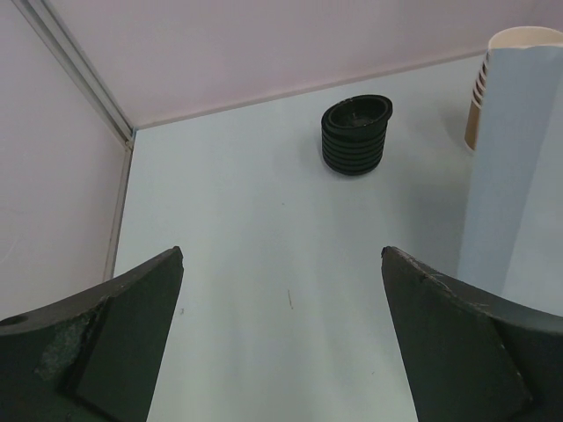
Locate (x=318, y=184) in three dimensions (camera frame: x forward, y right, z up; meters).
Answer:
(0.518, 0.050, 0.044)

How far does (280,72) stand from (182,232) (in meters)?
0.347

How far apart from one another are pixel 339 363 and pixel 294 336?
5.9 cm

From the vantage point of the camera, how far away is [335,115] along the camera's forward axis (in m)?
0.481

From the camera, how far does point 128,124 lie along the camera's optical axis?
672mm

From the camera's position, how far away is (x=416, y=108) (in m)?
0.576

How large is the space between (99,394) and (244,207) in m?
0.435

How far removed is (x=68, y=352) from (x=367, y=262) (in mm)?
397

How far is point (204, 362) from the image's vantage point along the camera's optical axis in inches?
15.72

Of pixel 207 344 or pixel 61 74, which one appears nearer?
pixel 207 344

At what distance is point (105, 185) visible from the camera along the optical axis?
582 mm

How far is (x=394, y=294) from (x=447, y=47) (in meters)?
0.668

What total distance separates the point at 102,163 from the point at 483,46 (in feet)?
2.410

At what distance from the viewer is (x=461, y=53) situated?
651 millimetres

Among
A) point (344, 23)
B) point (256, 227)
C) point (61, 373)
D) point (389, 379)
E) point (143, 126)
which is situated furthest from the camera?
point (143, 126)

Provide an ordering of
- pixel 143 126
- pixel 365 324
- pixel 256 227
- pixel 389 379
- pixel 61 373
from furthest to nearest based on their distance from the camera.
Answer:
pixel 143 126, pixel 256 227, pixel 365 324, pixel 389 379, pixel 61 373

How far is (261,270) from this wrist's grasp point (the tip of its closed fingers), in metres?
0.311

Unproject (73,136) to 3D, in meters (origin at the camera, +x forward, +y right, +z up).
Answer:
(0.527, -0.327, 0.119)

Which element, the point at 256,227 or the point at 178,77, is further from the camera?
the point at 178,77

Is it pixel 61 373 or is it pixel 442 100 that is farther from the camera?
pixel 442 100

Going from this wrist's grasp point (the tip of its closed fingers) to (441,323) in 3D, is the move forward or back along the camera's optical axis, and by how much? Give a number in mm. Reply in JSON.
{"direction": "back", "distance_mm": 56}

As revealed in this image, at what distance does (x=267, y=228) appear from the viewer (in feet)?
1.601

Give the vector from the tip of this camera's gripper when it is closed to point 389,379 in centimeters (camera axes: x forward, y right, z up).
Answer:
(21.2, 11.3, -15.8)

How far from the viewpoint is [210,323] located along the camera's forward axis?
42.4 centimetres

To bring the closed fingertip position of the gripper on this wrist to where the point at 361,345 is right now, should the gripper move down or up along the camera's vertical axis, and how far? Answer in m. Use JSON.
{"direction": "down", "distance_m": 0.130}

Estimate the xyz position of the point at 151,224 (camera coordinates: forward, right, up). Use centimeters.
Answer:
(52.4, -20.3, -1.7)

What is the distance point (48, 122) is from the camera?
0.478 meters
